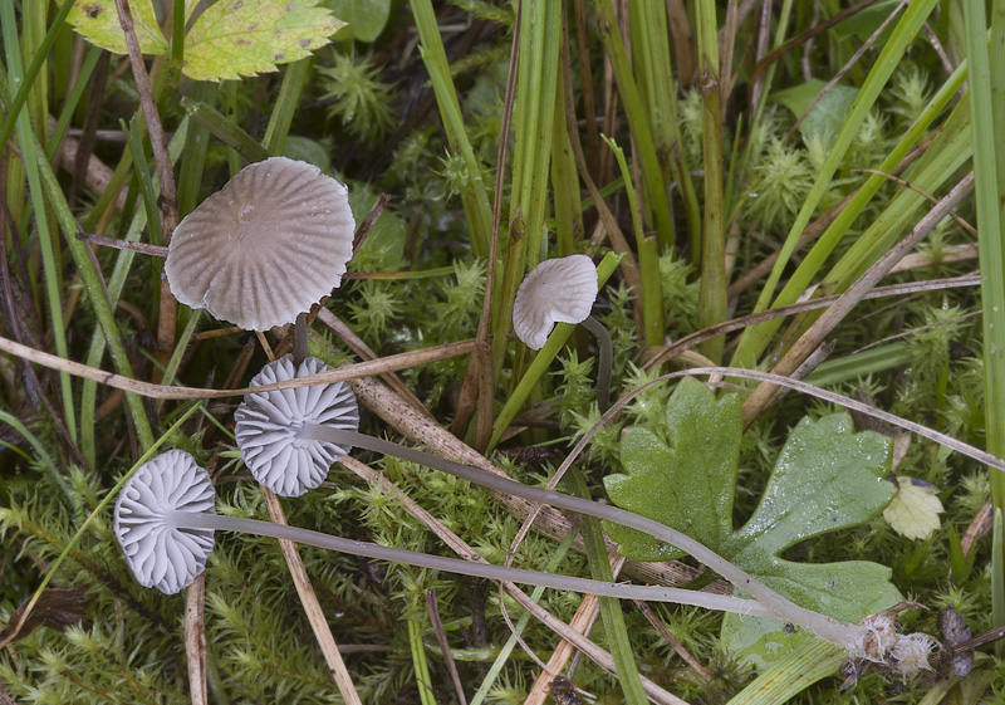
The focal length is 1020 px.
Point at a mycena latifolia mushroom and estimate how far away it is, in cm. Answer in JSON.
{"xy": [320, 441], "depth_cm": 11.3}
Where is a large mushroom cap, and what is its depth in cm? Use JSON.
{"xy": [263, 245], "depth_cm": 10.3}
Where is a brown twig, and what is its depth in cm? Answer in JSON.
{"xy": [481, 353], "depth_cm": 11.2}
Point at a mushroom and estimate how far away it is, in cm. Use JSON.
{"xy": [190, 525], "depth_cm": 10.7}
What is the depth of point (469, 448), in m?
0.118
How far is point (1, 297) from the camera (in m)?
0.118
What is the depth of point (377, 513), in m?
0.115
